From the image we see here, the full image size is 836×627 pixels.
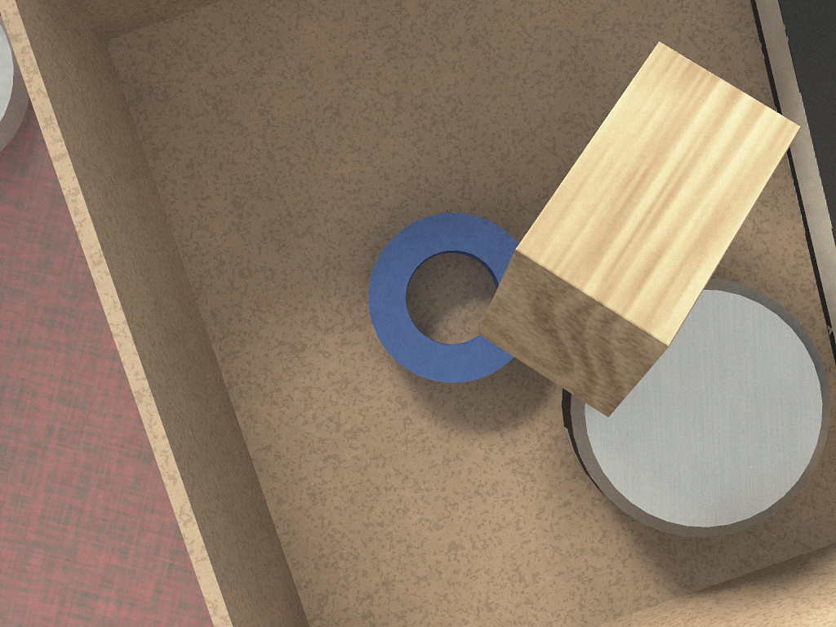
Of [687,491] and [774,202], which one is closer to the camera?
[687,491]

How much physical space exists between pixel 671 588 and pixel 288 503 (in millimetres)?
138

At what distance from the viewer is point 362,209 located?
0.448 meters

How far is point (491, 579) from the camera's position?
17.62 inches

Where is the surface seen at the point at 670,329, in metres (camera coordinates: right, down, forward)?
(0.067, 0.004, 0.338)

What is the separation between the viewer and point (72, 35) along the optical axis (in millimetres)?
391

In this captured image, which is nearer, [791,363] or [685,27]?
[791,363]

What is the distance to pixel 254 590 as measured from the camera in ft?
1.226

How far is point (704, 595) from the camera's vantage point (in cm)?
43.9

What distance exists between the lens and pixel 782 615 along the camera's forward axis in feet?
1.281

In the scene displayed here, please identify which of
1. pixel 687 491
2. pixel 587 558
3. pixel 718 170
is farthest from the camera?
pixel 587 558

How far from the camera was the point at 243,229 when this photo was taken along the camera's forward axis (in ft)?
1.469

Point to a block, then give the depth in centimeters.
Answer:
(636, 229), 34.9 centimeters

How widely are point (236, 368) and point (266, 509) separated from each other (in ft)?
0.165

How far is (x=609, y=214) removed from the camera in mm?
350

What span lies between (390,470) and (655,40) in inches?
6.99

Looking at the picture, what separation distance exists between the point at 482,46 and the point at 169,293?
141mm

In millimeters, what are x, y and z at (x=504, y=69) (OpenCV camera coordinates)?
(30, -86, 448)
